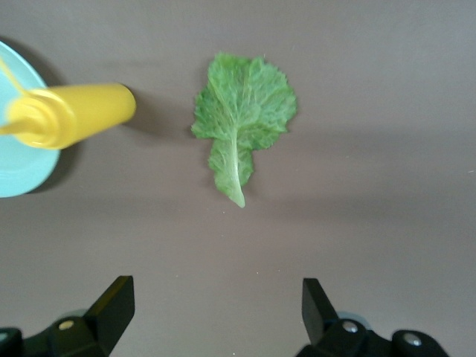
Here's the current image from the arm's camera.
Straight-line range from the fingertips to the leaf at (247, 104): 8.8 inches.
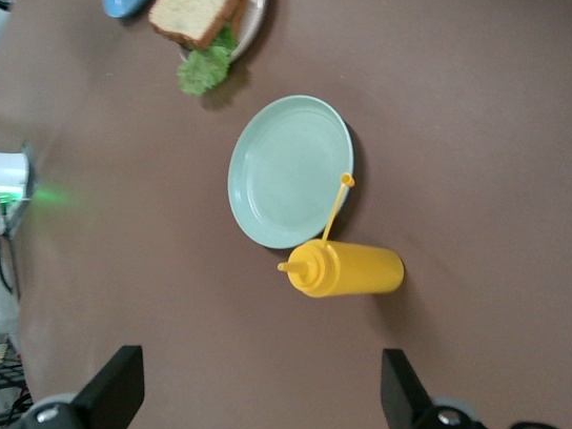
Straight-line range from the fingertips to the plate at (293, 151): 15.6 inches.
